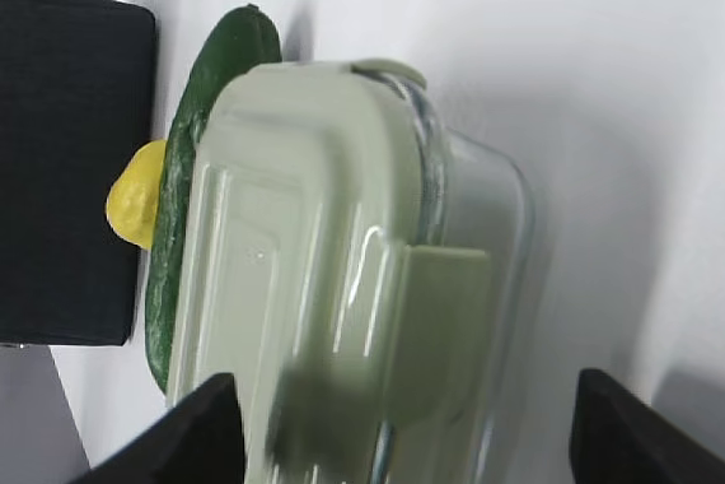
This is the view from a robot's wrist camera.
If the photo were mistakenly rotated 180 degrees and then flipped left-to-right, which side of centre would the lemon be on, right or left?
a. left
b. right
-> a
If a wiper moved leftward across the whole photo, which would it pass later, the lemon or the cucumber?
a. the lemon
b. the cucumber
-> a
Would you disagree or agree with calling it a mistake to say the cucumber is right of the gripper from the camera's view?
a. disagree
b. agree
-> b
